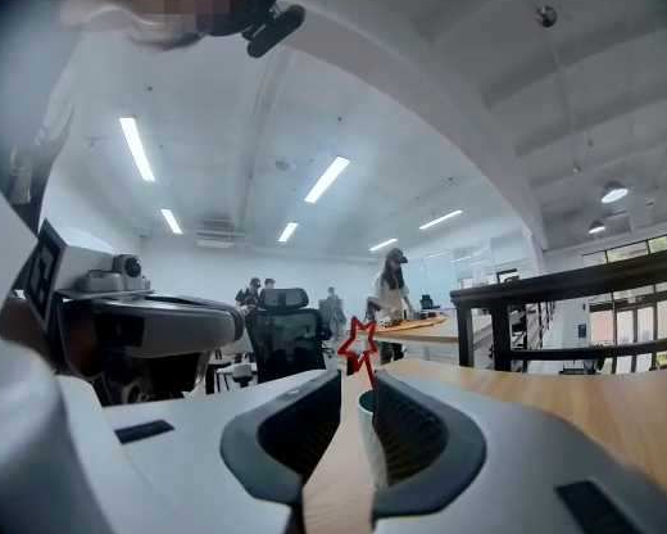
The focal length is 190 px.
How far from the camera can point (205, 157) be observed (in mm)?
2956

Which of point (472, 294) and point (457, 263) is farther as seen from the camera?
point (457, 263)

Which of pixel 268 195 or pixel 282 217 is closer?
pixel 268 195

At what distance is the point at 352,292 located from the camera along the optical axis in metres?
6.783

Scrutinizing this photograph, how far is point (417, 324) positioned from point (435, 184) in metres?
4.027

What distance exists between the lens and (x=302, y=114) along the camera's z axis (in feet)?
8.241

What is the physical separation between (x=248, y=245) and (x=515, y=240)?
7741 millimetres

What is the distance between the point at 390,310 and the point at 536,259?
4363mm

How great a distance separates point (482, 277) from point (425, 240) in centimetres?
208.3

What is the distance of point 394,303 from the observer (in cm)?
184.8

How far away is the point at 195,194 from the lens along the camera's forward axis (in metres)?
3.889

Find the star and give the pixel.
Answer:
(358, 342)

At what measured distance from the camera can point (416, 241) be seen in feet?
19.196

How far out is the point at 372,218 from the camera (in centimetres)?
580.1

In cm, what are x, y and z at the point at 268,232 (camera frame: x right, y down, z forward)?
(-204.5, -107.1, 604.6)

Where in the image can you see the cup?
[364,413]

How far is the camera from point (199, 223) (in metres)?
5.096

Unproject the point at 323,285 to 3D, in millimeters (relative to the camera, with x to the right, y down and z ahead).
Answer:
(-330, 623, 6531)

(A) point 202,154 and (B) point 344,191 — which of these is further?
(B) point 344,191
